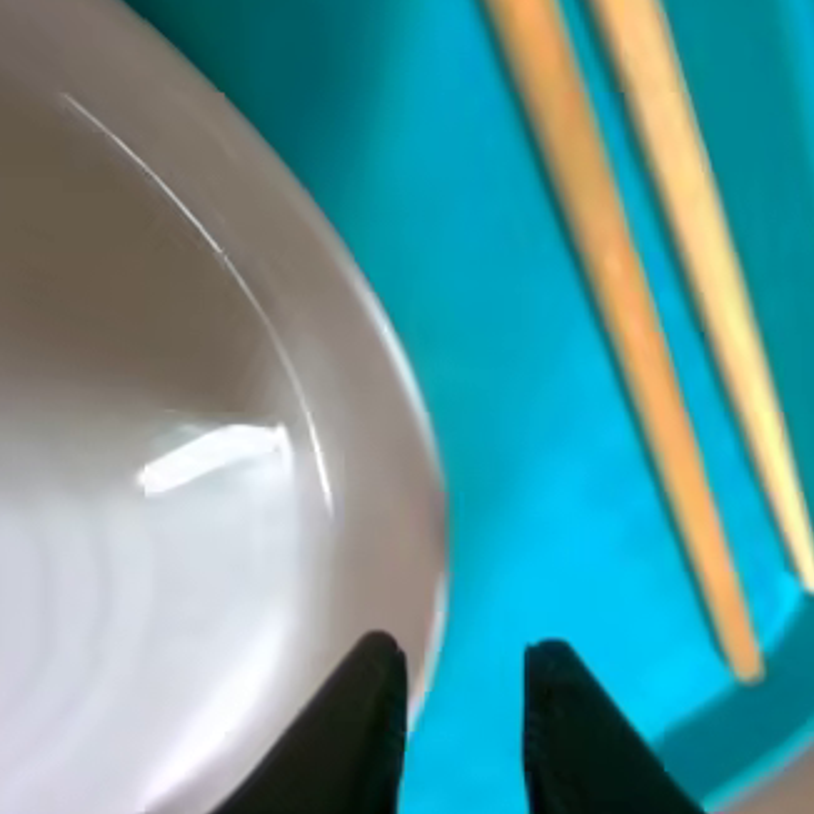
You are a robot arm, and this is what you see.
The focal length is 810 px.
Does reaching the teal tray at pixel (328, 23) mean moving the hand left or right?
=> Left.
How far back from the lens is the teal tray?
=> 8.7 centimetres.
